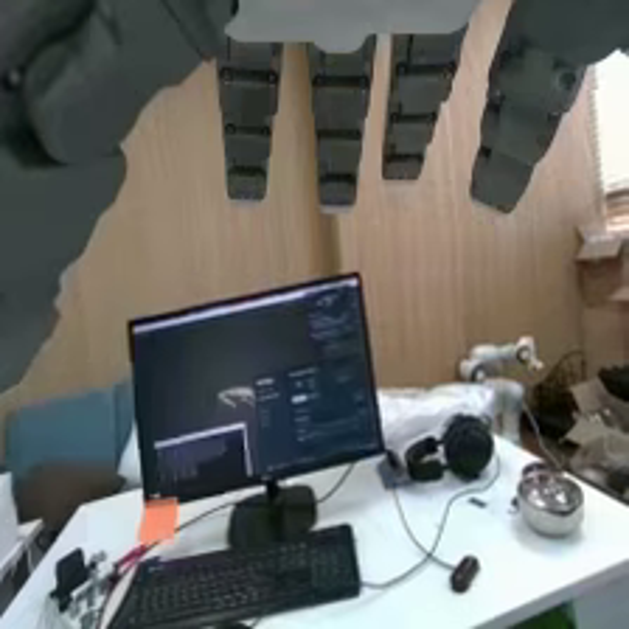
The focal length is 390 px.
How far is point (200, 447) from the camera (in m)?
0.871
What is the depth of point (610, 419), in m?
2.315
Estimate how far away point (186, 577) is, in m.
0.748
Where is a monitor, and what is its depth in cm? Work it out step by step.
Pixel: (268, 388)
Opposite edges: (136, 408), (372, 376)
Apparent size = √((372 − 136)² + (408 − 376)²) = 238 px
True size ≈ 54.5 cm
Depth = focal length × true size ÷ apparent size = 390 × 54.5 ÷ 238 = 89.3 cm
